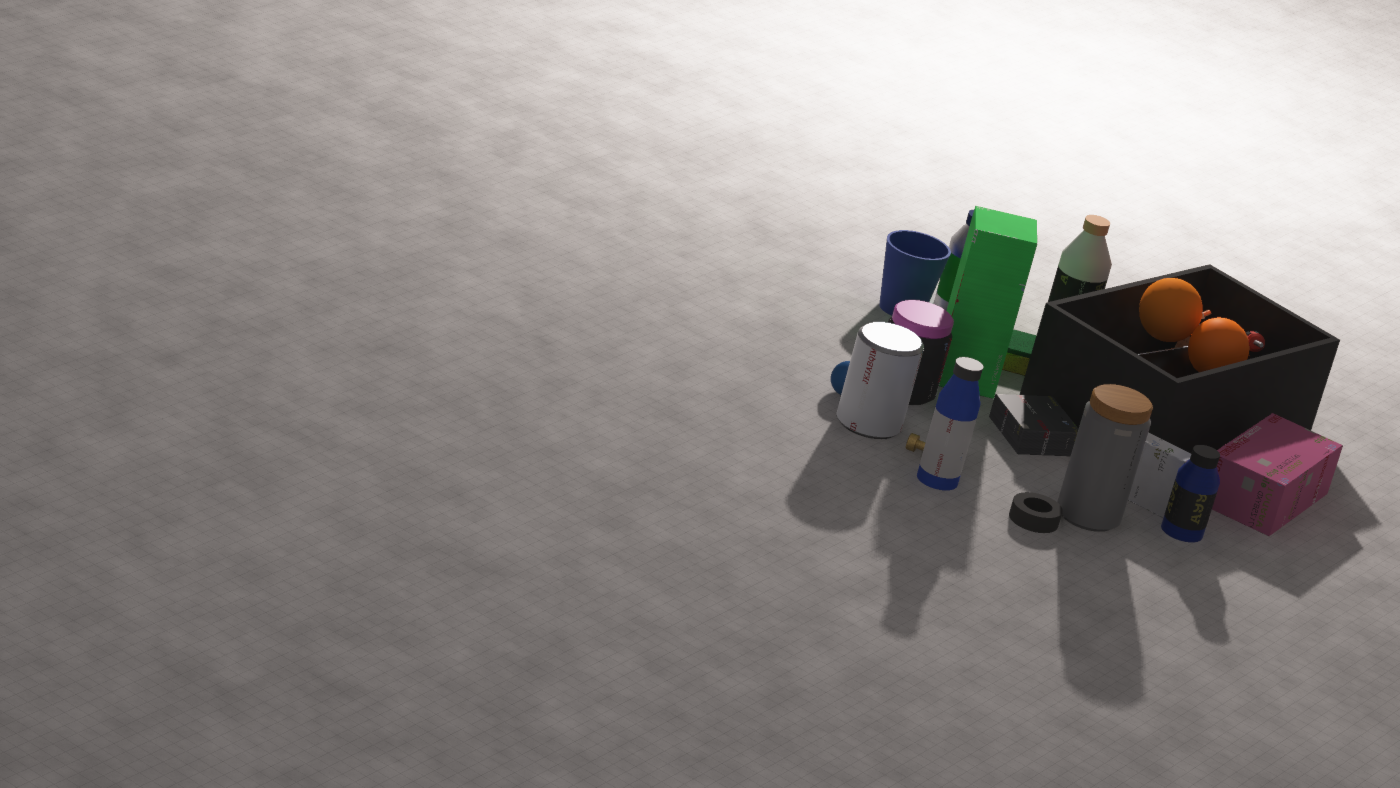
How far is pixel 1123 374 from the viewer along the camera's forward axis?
14.911ft

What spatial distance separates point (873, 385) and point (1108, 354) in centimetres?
29.0

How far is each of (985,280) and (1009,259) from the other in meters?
0.037

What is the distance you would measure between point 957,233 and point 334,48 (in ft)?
2.841

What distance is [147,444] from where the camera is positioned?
4102 mm

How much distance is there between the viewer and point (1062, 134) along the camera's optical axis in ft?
17.780

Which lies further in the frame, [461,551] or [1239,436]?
[1239,436]

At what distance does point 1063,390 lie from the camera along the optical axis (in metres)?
4.611

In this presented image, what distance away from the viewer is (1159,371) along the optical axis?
450.9 cm

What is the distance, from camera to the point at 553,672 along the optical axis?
12.723 ft

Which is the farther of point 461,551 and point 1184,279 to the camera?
point 1184,279

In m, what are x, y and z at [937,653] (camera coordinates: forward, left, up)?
(4.077, -0.237, -0.259)

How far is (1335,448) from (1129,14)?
1471mm

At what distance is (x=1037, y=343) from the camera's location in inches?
182.15

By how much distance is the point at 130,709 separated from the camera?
3.656m

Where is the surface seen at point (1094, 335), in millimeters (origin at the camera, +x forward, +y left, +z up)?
(4565, -440, 65)

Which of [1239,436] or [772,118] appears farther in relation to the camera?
[772,118]
